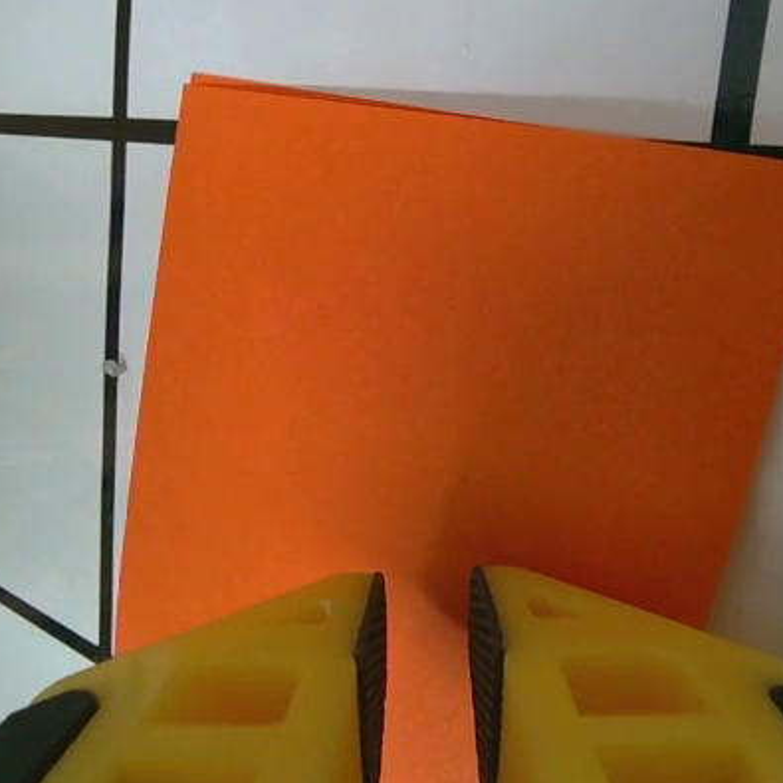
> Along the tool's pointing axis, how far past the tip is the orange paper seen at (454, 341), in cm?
2.0 centimeters
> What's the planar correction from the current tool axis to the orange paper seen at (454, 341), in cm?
right: 0.3 centimeters, then up: 2.5 centimeters
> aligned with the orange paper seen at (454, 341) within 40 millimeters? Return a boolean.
true
